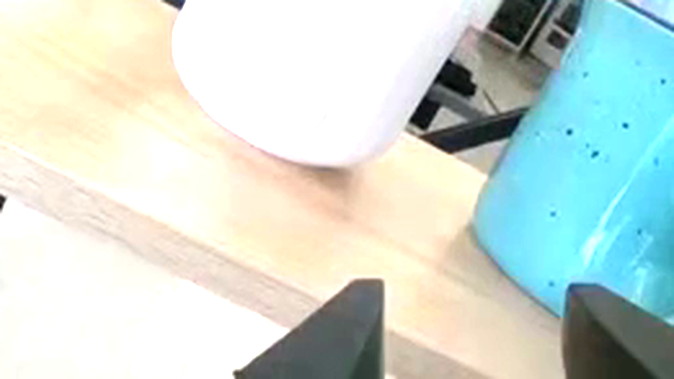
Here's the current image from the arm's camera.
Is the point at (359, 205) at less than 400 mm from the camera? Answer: yes
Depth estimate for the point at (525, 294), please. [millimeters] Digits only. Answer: 285
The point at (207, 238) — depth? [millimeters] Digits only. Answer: 209
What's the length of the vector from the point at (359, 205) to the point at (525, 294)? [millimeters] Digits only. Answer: 65
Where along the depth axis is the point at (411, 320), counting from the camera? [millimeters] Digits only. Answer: 227
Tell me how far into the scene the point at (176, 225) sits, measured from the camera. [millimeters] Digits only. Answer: 204
